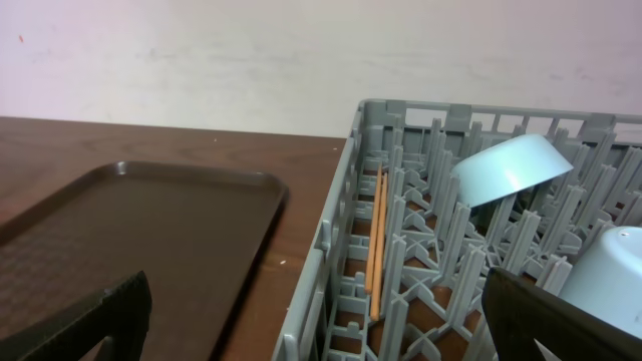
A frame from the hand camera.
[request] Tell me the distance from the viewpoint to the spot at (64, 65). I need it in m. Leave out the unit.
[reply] 0.641
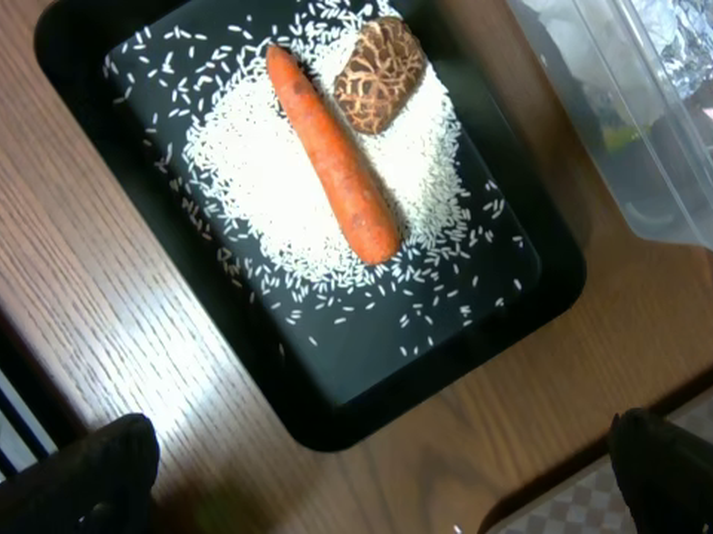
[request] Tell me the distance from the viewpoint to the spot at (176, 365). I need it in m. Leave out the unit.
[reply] 0.300
